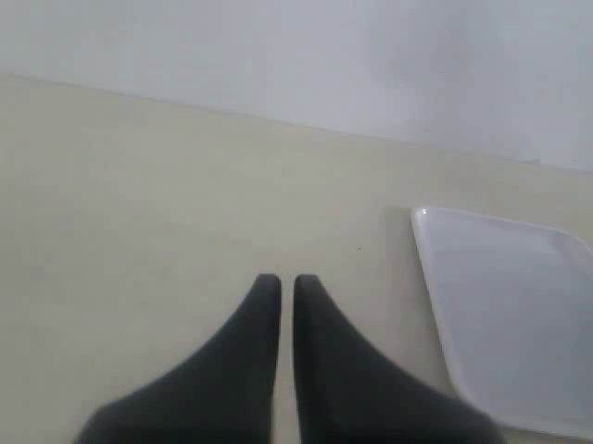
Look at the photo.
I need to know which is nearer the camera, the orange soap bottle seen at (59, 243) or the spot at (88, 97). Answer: Not in this picture
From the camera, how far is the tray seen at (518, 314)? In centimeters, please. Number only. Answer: 38.8
